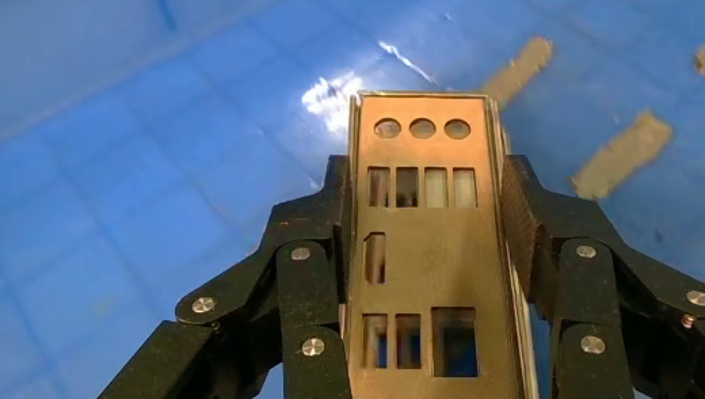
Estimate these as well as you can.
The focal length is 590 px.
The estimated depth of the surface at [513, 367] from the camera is 13.9 centimetres.
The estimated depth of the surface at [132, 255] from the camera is 20.1 centimetres.
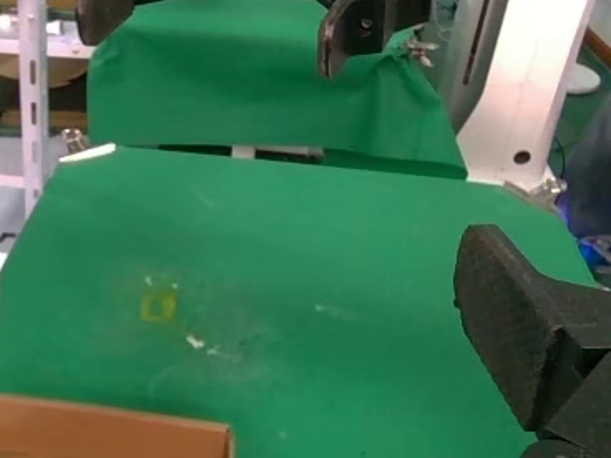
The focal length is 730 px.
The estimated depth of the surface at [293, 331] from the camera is 67.7 centimetres.
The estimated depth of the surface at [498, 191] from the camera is 93.7 centimetres.
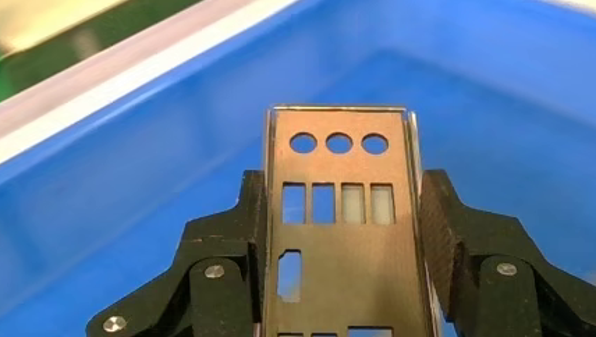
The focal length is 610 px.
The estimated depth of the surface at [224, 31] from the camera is 50.0 centimetres.
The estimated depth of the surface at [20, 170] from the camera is 29.4 centimetres.
